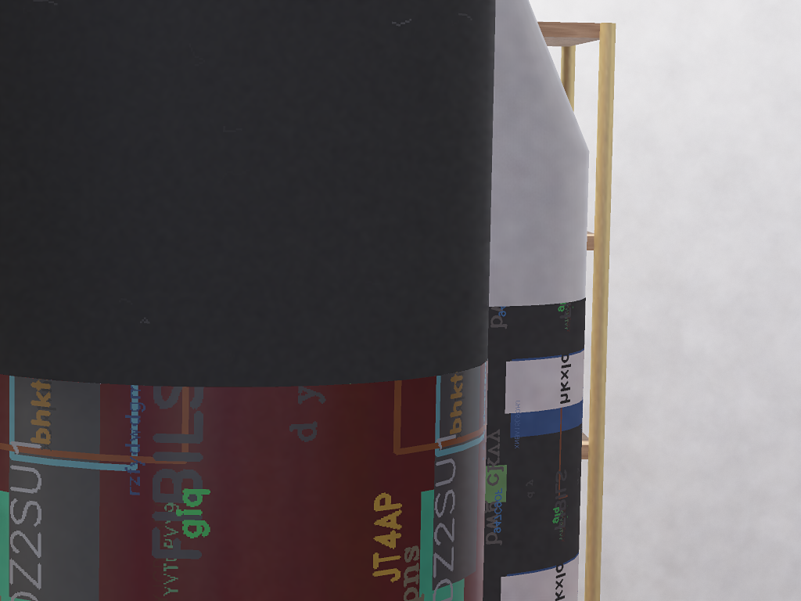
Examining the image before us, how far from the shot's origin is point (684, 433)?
255.3cm

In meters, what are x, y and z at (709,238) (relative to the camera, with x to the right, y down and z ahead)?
(0.378, -0.076, 2.534)

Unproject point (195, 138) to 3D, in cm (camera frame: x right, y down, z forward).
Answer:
(-2.8, -2.2, 28.6)

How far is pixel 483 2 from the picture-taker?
314 millimetres

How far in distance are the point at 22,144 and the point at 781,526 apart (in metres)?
2.359

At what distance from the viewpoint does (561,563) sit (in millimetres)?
501

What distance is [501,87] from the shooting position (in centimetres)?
48.4

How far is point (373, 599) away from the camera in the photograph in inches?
11.84

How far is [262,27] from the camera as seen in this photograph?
0.938 ft

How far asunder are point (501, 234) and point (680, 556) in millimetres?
2137

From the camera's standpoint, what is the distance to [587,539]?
2.015m

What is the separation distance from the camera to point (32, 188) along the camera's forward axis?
0.962 feet

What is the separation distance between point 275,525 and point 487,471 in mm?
195

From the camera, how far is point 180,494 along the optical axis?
0.290 meters

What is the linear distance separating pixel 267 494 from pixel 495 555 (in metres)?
0.202

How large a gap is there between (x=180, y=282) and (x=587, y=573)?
5.781 feet

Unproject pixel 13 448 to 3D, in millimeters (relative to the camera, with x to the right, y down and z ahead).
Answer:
(-56, 21, 298)

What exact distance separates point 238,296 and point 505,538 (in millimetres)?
212
